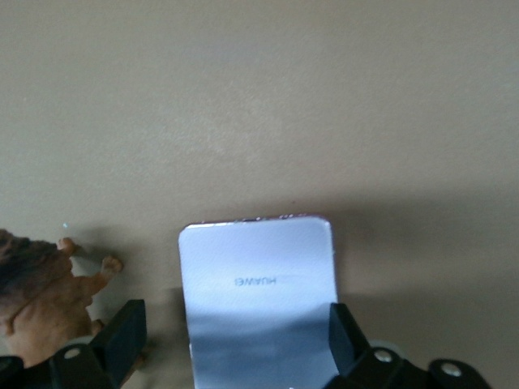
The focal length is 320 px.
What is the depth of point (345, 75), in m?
0.154
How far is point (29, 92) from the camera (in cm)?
17.6
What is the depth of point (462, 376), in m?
0.092
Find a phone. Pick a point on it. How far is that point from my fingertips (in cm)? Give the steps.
Where the fingertips would meet: at (240, 309), depth ≈ 16.4 cm
Phone: at (258, 275), depth ≈ 14.8 cm
Ahead = object depth − fingertip depth = 14.8 − 16.4 = -1.6 cm
Right of the fingertips ≈ 0.9 cm
Down from the fingertips ≈ -2.2 cm
Distance = √(ahead² + right² + down²) = √((-1.6)² + 0.9² + (-2.2)²) = 2.9 cm
